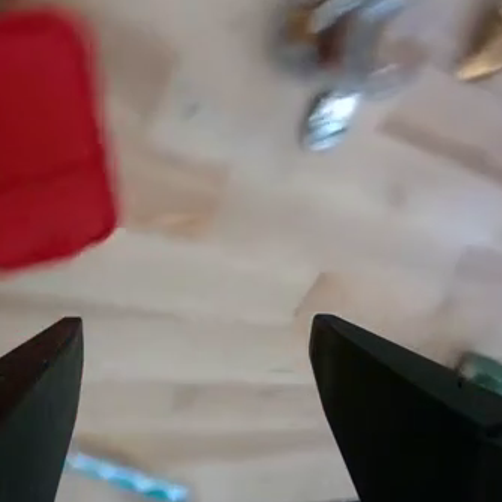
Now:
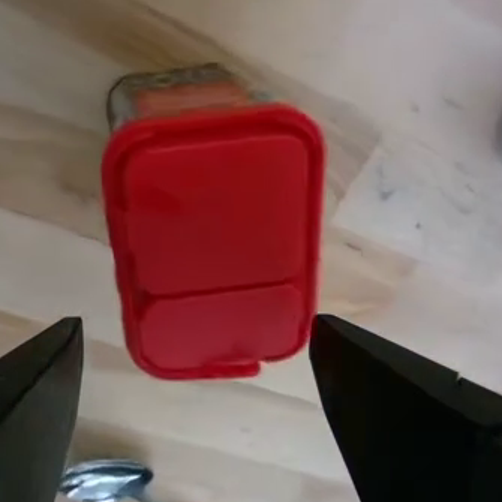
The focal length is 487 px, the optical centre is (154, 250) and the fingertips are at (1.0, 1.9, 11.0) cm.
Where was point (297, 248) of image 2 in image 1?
[84, 129]
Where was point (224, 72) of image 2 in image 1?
[12, 1]
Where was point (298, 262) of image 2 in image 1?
[87, 142]
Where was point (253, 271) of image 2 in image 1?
[54, 158]
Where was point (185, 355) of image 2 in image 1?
[11, 252]
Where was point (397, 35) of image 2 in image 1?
out of view
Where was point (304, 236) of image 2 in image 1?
[87, 117]
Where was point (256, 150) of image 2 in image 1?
[33, 42]
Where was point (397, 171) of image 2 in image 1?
[196, 88]
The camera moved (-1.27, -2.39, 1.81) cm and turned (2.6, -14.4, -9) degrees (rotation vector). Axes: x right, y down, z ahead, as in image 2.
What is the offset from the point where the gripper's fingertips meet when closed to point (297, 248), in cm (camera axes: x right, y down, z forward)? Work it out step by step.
In image 1: (84, 129)
Lens distortion: small
Without the rotation = (84, 129) rotated by (-2.6, 14.4, 9) degrees = (225, 152)
Shift in y = 152 - 248 = -96 px
Pixels from centre = 152 - 250 = -98 px
Depth = (focal length × move down - pixels from centre × move ahead) / shift = (487 × (-2.39) - (-98) × 1.81) / (-96) = (-1163.93 - (-177.38)) / (-96) = -986.55 / (-96) = 10.3 cm
Right of the camera = (x - centre x) × depth / focal length = (297 - 154) × 10.3 / 487 = 3.0 cm
Down from the camera = (y - centre y) × depth / focal length = (248 - 250) × 10.3 / 487 = 0.0 cm
Offset = (right, down, depth) - fingertips = (3.0, 0.0, 10.3) - (1.0, 1.9, 11.0) = (2.0, -1.9, -0.7) cm
Between the fingers? no
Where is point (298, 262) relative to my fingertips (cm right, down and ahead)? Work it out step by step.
In image 1: (87, 142)
Lens distortion: small
Without the rotation = (87, 142) rotated by (-2.6, 14.4, 9) degrees = (226, 165)
Shift in y = 165 - 262 = -97 px
Pixels from centre = 165 - 250 = -85 px
Depth = (focal length × move down - pixels from centre × move ahead) / shift = (487 × (-2.39) - (-85) × 1.81) / (-97) = (-1163.93 - (-153.85)) / (-97) = -1010.08 / (-97) = 10.4 cm
Right of the camera = (x - centre x) × depth / focal length = (298 - 154) × 10.4 / 487 = 3.1 cm
Down from the camera = (y - centre y) × depth / focal length = (262 - 250) × 10.4 / 487 = 0.3 cm
Offset = (right, down, depth) - fingertips = (3.1, 0.3, 10.4) - (1.0, 1.9, 11.0) = (2.1, -1.6, -0.6) cm
Between the fingers? maybe
